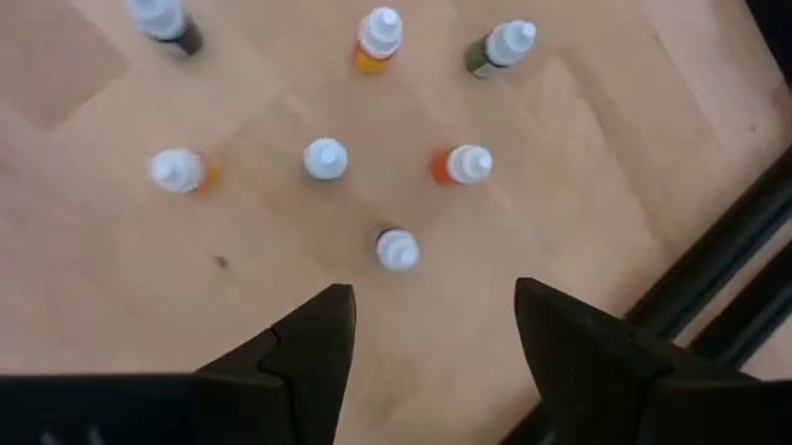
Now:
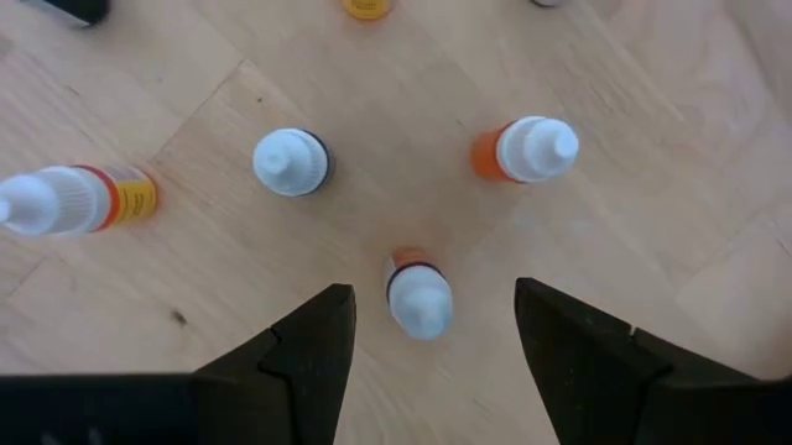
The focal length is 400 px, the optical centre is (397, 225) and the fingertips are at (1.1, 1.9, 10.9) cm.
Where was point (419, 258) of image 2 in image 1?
[395, 228]
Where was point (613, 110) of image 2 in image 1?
[516, 145]
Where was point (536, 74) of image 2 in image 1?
[472, 119]
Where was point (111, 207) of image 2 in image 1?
[204, 176]
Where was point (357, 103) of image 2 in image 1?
[359, 125]
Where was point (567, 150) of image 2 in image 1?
[486, 164]
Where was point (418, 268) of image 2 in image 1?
[398, 230]
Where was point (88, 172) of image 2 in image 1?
[194, 153]
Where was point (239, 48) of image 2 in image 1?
[282, 83]
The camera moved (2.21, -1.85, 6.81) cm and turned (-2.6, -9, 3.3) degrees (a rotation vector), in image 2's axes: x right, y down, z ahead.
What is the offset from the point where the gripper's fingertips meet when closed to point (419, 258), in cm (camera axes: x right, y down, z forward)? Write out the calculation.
In image 1: (395, 228)
Lens distortion: small
Without the rotation = (395, 228) rotated by (2.6, 9, -3.3) degrees = (458, 208)
Parallax in y = 208 - 258 = -50 px
Pixels from centre = 208 - 225 = -17 px
Depth = (focal length · move down - pixels from centre · move ahead) / parallax = (400 · (-1.85) - (-17) · 6.81) / (-50) = (-740 - (-115.77)) / (-50) = -624.23 / (-50) = 12.5 cm
Right of the camera = (x - centre x) · depth / focal length = (419 - 397) · 12.5 / 400 = 0.7 cm
Down from the camera = (y - centre y) · depth / focal length = (258 - 225) · 12.5 / 400 = 1.0 cm
From the fingertips = (right, down, depth) - fingertips = (0.7, 1.0, 12.5) - (1.1, 1.9, 10.9) = (-0.4, -0.9, 1.6) cm
Would the fingertips close on that exact spot? no
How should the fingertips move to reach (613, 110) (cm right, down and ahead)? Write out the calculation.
In image 1: (516, 145)
Lens distortion: small
Without the rotation = (516, 145) rotated by (2.6, 9, -3.3) degrees = (584, 111)
Parallax in x = 584 - 613 = -29 px
Pixels from centre = 584 - 397 = 187 px
Depth = (focal length · move right - pixels from centre · move ahead) / parallax = (400 · 2.21 - 187 · 6.81) / (-29) = (884 - 1273.47) / (-29) = -389.47 / (-29) = 13.4 cm
Right of the camera = (x - centre x) · depth / focal length = (613 - 397) · 13.4 / 400 = 7.2 cm
Down from the camera = (y - centre y) · depth / focal length = (110 - 225) · 13.4 / 400 = -3.9 cm
From the fingertips = (right, down, depth) - fingertips = (7.2, -3.9, 13.4) - (1.1, 1.9, 10.9) = (6.1, -5.8, 2.5) cm
Would the fingertips close on that exact spot? no
